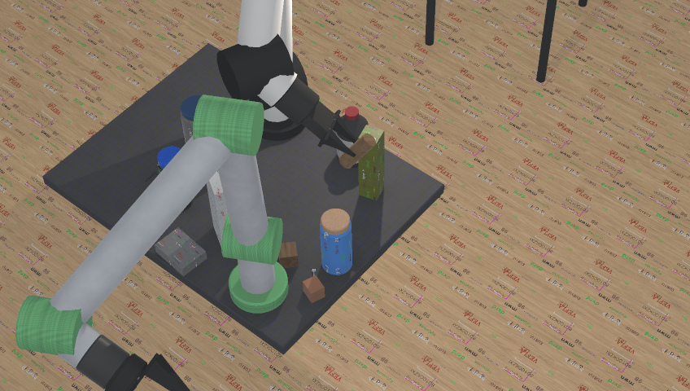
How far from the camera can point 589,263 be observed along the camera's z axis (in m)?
3.47

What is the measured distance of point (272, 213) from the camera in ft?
8.80

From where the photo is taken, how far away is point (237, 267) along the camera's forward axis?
255.2 centimetres

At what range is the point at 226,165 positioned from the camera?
7.057ft

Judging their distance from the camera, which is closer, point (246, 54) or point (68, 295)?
point (68, 295)

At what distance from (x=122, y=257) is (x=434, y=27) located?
2.10m

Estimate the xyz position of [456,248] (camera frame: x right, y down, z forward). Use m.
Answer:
(0.311, 0.149, 3.510)

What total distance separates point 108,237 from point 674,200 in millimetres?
2027

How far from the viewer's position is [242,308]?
2519mm

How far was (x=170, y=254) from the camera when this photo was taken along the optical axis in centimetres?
258.6

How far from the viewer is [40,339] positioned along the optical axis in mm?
2059

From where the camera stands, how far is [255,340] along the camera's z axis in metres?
3.33

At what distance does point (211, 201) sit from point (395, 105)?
1396mm

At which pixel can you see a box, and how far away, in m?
(372, 165), 2.612 m

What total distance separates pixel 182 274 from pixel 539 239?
4.241 ft

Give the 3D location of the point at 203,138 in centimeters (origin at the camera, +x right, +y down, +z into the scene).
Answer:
(-23.3, -9.3, 207.4)

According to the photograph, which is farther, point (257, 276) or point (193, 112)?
point (193, 112)

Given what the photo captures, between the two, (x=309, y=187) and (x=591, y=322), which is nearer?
(x=309, y=187)

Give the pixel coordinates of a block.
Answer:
(313, 288)
